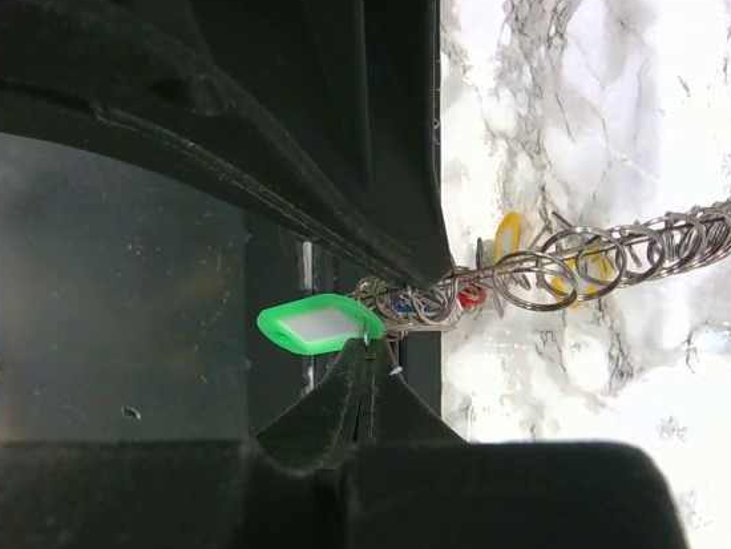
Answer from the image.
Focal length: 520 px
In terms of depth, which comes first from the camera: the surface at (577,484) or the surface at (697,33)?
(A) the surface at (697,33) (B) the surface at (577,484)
B
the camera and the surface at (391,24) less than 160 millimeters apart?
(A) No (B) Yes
B
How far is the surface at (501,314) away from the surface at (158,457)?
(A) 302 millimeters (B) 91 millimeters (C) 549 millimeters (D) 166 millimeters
A
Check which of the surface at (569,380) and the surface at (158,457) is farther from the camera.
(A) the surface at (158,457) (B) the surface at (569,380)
B
